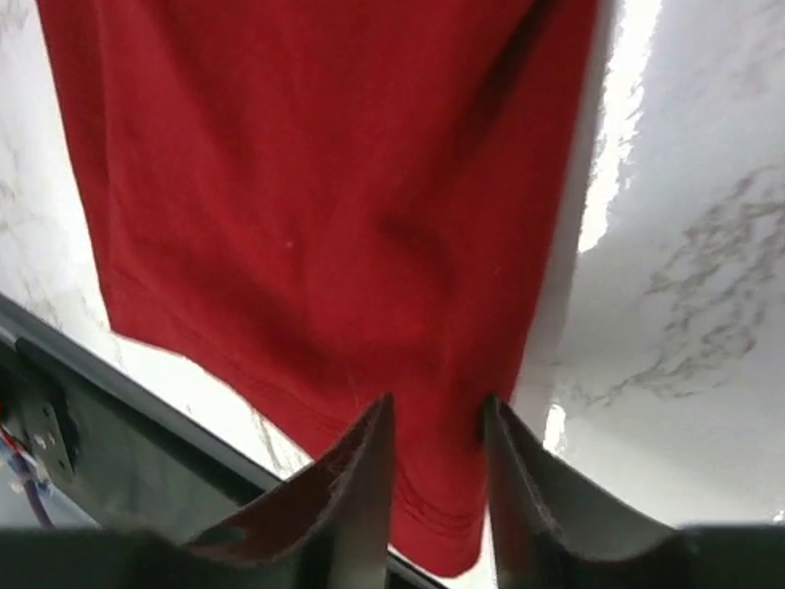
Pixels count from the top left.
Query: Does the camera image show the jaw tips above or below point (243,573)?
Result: The jaw tips appear above point (243,573) in the camera image.
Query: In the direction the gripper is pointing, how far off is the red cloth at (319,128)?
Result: 2.2 inches along the approach axis.
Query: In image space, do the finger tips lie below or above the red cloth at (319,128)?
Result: The finger tips appear below the red cloth at (319,128) in the picture.
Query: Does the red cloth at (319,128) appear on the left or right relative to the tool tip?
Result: For the red cloth at (319,128), it's left.
